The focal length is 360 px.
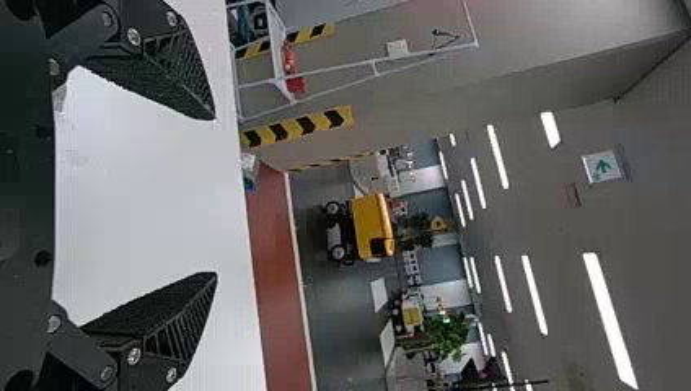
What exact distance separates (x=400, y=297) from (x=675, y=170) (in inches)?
359.40

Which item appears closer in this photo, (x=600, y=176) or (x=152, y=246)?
(x=152, y=246)

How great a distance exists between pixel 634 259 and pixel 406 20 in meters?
2.62

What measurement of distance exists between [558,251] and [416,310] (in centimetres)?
458.5

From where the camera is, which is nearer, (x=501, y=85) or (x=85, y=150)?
(x=85, y=150)

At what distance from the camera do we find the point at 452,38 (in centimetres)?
207.1

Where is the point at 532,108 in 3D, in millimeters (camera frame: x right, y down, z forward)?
(1337, -633, 2595)

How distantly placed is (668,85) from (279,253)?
281.2 centimetres

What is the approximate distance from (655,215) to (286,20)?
9.796ft

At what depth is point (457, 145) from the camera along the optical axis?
404.59 inches

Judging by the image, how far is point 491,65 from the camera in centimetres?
206.7

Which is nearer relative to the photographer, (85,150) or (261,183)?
(85,150)

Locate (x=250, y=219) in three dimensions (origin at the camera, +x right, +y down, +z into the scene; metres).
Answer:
(-0.682, 0.170, 2.399)

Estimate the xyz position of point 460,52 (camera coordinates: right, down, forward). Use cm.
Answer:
(65.6, -84.5, 210.9)

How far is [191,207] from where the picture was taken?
17.66 inches

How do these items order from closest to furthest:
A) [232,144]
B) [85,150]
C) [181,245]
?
[85,150] < [181,245] < [232,144]

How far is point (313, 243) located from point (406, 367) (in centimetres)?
588.5

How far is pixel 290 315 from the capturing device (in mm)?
2760

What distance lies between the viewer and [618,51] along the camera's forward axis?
198.1 centimetres

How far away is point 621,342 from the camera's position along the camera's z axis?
128.90 inches

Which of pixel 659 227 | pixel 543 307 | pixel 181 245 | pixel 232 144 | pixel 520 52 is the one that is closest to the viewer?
pixel 181 245

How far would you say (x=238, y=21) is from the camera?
259.9 cm

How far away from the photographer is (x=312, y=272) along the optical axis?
3.49 meters
